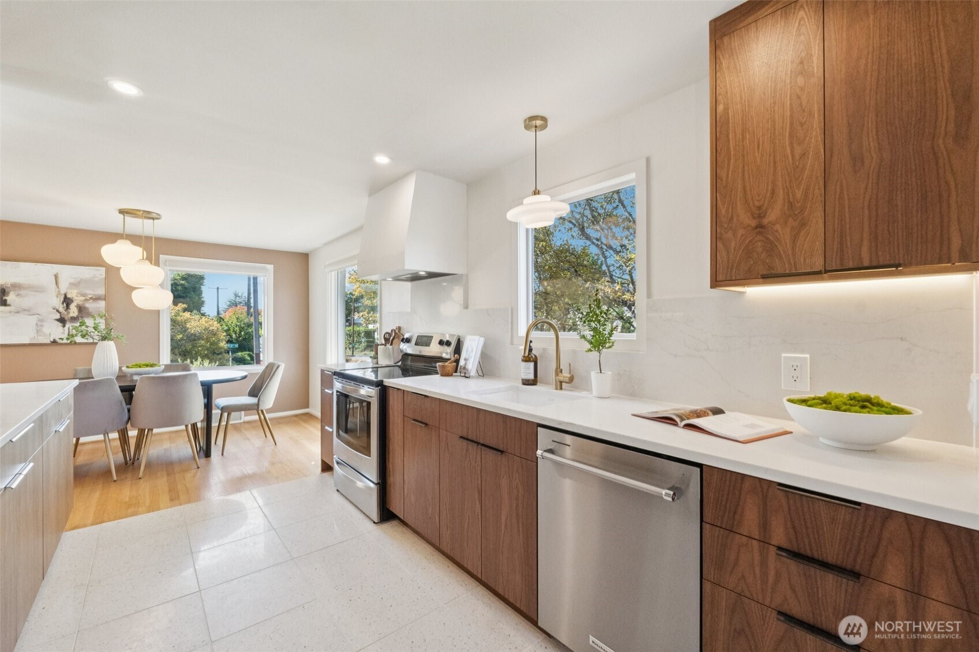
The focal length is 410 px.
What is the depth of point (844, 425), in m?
1.09
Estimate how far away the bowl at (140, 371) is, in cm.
378.8
